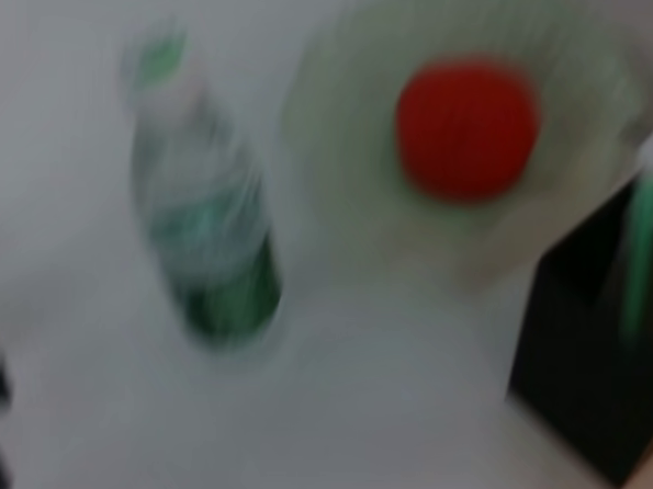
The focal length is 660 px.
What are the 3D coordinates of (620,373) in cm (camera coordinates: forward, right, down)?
(26.6, 11.7, 5.2)

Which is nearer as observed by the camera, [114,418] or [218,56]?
[114,418]

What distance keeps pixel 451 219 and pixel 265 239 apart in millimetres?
146

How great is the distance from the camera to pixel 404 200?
431 mm

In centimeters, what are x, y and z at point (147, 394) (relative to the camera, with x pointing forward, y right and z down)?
(38.3, -10.2, 8.6)

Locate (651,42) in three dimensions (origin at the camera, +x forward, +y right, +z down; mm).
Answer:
(435, 212, -132)

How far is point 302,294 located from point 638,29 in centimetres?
28.1

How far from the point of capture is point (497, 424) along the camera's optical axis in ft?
1.150

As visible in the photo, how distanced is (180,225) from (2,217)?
0.831 feet

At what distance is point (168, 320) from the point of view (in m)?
0.411

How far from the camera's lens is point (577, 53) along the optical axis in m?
0.435

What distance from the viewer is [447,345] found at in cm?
38.1

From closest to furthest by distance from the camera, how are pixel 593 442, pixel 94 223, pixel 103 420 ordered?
pixel 593 442 < pixel 103 420 < pixel 94 223

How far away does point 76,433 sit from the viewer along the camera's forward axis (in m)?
0.374

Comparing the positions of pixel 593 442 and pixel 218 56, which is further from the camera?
pixel 218 56

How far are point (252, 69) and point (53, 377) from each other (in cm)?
28.3

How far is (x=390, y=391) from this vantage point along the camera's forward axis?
1.207ft

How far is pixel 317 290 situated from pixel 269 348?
4.8 cm

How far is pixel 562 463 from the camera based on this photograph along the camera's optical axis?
0.335 metres

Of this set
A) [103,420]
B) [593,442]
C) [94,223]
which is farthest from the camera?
[94,223]

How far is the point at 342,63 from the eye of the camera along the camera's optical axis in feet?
1.520

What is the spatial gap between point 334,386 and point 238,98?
25.8 cm

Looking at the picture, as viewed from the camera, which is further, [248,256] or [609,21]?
[609,21]
